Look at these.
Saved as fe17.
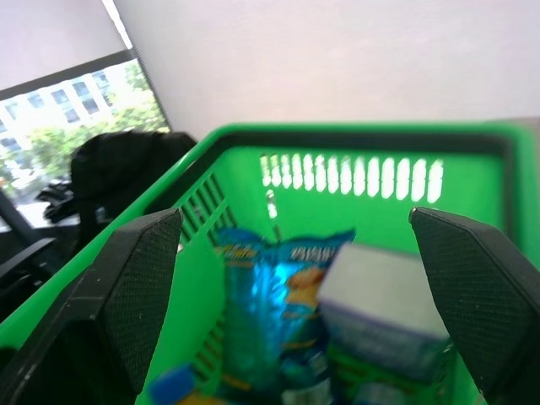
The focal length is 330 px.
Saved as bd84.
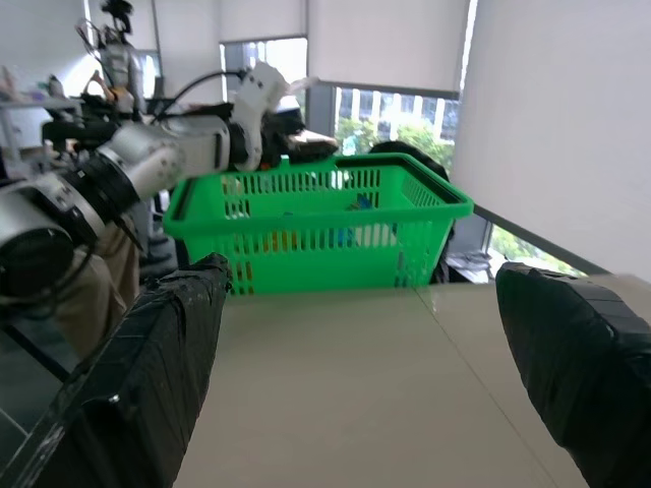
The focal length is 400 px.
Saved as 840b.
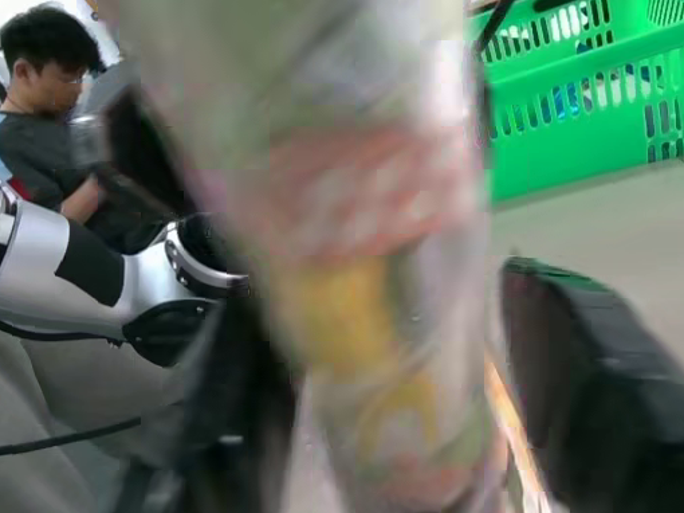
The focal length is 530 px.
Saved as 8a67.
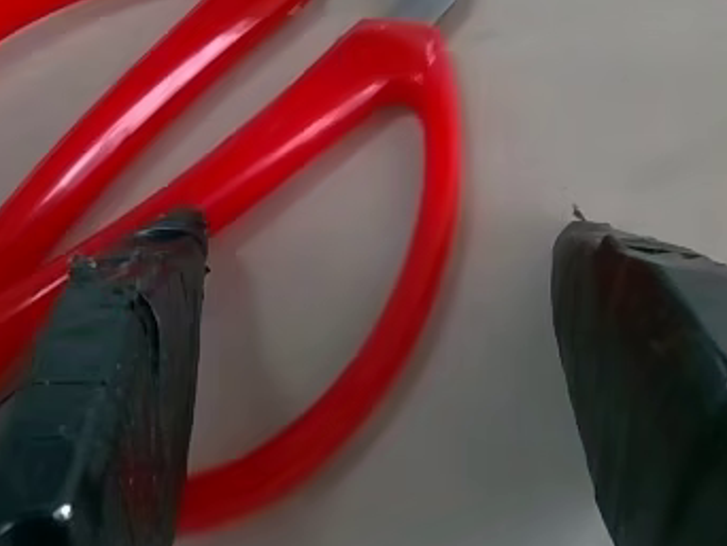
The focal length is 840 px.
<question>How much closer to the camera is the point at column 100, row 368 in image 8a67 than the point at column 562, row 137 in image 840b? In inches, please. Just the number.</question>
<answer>17.1</answer>
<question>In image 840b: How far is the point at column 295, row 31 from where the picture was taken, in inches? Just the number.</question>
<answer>2.3</answer>
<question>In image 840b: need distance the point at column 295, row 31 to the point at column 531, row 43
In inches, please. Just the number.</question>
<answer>30.2</answer>
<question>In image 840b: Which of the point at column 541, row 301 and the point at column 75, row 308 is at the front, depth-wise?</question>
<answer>point at column 541, row 301</answer>
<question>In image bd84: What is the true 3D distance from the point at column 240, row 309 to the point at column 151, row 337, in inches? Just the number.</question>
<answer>18.2</answer>
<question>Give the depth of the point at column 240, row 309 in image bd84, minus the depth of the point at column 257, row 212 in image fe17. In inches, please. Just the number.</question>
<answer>4.9</answer>
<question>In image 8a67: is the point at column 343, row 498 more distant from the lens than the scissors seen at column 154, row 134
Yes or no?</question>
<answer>no</answer>
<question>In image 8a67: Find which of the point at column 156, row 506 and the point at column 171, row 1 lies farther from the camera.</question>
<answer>point at column 171, row 1</answer>
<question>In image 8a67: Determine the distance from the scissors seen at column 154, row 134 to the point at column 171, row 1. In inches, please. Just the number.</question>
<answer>1.0</answer>
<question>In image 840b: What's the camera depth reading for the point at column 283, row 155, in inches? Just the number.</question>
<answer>2.6</answer>
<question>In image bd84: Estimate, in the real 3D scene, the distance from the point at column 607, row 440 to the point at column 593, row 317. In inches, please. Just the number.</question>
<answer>0.8</answer>
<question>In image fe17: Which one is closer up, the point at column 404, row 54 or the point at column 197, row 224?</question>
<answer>point at column 197, row 224</answer>
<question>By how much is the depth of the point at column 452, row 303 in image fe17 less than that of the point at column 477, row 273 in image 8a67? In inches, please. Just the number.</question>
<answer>1.0</answer>
